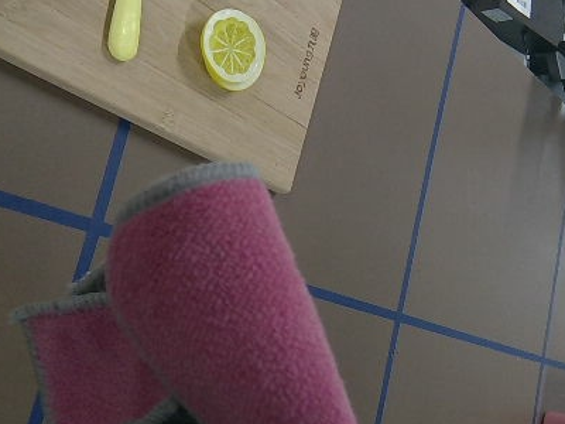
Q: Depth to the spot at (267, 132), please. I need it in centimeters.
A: Around 56.9 centimeters.
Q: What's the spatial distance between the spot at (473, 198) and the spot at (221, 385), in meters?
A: About 0.739 meters.
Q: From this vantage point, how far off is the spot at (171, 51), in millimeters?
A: Its depth is about 495 millimeters.
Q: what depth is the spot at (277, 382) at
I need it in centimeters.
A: The spot at (277, 382) sits about 15.9 centimeters away.
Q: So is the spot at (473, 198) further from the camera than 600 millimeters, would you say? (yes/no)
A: Yes
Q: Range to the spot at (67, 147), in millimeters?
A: Roughly 460 millimeters.
